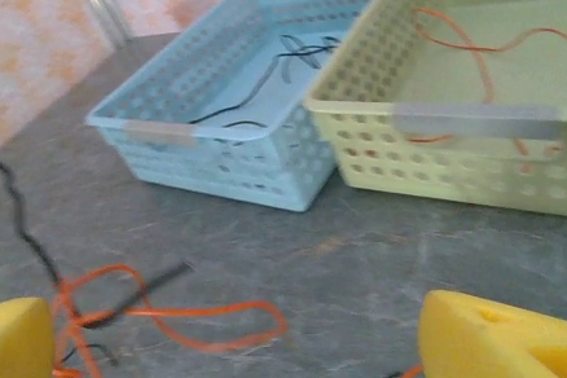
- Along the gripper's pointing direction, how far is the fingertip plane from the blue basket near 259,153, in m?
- That'd be 0.228m.
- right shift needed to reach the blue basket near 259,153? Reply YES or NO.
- YES
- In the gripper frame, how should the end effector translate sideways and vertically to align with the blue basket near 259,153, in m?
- You'd move 0.018m right and 0.092m down.
